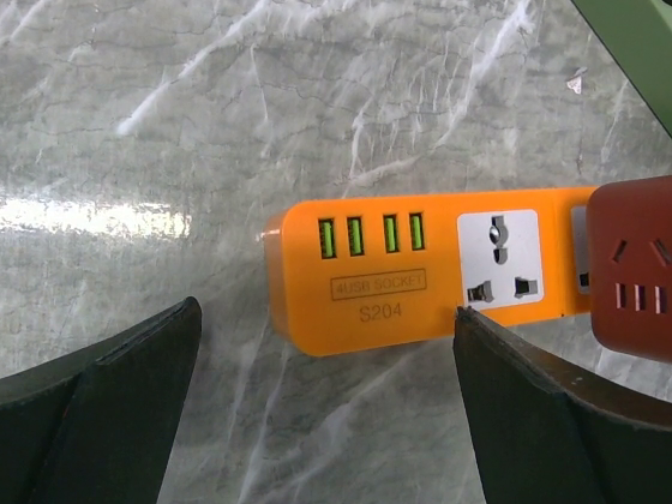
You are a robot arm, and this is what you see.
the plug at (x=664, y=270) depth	0.131 meters.
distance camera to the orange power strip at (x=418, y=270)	0.156 meters.
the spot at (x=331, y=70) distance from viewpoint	0.182 meters.
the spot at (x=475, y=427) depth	0.121 meters.
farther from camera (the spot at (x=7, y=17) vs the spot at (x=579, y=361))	The spot at (x=579, y=361).
